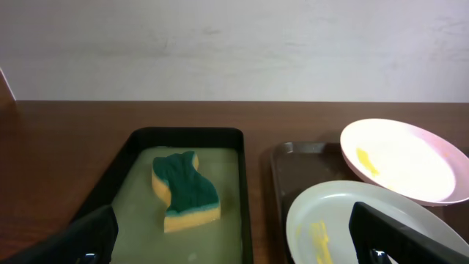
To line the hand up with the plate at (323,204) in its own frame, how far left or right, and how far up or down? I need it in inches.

4.7 in to the right; 6.2 in down

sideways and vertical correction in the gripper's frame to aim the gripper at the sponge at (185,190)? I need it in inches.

2.4 in to the left; 4.9 in down

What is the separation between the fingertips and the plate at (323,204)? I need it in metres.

0.263 m

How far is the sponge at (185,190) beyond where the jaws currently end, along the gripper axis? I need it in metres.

0.165 m

